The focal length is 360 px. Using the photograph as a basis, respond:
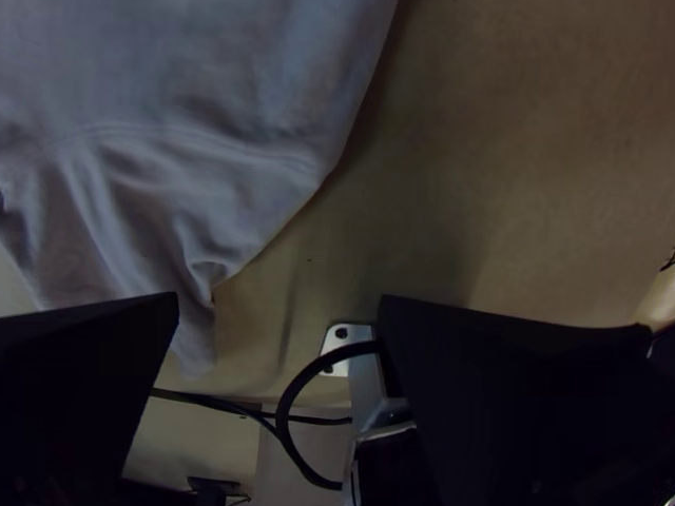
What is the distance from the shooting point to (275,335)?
22.3 cm

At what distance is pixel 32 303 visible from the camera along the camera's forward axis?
0.195 metres

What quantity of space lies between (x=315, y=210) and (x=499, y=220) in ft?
0.332

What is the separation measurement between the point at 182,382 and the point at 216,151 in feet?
0.643

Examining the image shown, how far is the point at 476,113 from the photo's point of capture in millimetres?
148

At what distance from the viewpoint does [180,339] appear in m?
0.185

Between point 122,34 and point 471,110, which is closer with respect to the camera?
point 122,34

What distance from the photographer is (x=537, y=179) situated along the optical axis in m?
0.173

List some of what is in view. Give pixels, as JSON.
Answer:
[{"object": "black cable", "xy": [287, 393]}, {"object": "metal bracket", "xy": [341, 342]}]

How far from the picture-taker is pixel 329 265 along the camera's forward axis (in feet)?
0.628

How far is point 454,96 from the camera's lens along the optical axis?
0.143m

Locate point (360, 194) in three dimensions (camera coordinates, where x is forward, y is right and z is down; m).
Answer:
(0.168, 0.011, -0.027)

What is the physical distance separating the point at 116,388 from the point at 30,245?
0.140 metres

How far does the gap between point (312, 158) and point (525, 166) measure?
0.112 meters

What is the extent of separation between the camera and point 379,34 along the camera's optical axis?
0.122 meters

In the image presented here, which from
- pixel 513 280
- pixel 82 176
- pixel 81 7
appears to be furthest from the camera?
pixel 513 280

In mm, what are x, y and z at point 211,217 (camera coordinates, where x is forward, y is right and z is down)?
(160, -58, -16)
